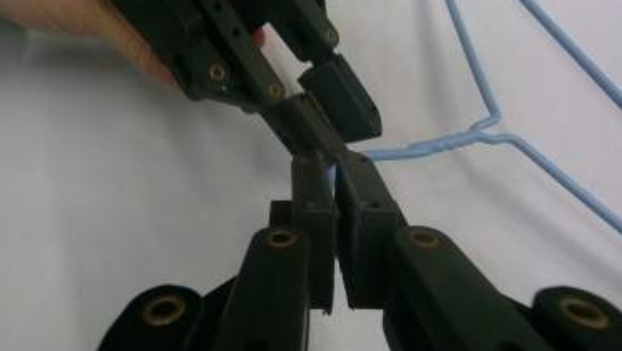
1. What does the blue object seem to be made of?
It seems to be made of coated wire.
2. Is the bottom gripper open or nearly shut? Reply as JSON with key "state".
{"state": "nearly shut"}
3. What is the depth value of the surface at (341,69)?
154 mm.
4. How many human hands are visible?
One human hand is partly visible.
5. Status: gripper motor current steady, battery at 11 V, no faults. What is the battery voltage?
The battery is at 11 V.
